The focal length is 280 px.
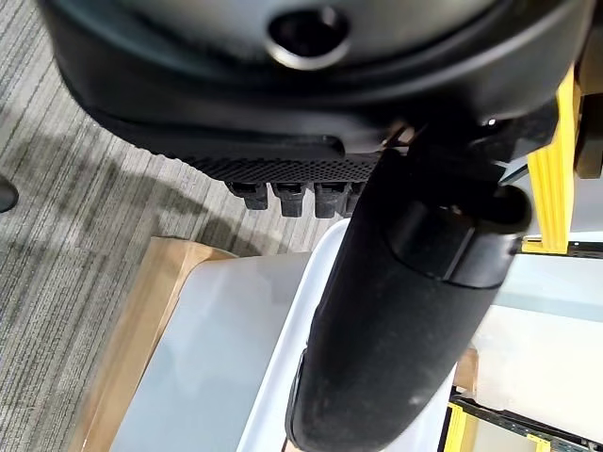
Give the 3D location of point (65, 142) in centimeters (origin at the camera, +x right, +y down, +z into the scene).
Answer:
(-37.9, -14.8, 43.4)

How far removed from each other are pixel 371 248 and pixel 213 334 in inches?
12.16

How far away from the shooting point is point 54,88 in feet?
1.378

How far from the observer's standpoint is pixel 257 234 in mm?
696

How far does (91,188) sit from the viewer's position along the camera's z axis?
46.0 cm

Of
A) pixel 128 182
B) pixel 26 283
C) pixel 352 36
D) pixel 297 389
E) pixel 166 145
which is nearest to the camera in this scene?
pixel 352 36

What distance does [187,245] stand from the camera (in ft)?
1.463

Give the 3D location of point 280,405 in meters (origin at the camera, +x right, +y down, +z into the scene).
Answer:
(-0.024, 0.123, 0.211)

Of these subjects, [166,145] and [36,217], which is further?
[36,217]

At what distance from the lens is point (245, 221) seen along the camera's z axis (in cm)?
66.7

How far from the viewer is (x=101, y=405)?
435 mm

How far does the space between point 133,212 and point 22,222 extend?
0.142m

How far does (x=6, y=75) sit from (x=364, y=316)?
593 mm

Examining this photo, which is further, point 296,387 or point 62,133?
point 62,133

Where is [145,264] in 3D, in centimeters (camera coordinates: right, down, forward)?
(-29.9, 4.5, 50.9)

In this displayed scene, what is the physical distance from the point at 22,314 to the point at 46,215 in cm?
14.8

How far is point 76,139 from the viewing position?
0.444 meters

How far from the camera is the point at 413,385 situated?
72 millimetres

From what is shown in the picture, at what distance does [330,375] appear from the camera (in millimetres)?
74

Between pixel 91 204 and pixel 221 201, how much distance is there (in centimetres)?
22.5

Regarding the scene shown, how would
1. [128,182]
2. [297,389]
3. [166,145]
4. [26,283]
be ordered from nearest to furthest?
[166,145] < [297,389] < [26,283] < [128,182]

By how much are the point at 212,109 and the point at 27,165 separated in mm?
538

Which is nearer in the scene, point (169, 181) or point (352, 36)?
point (352, 36)
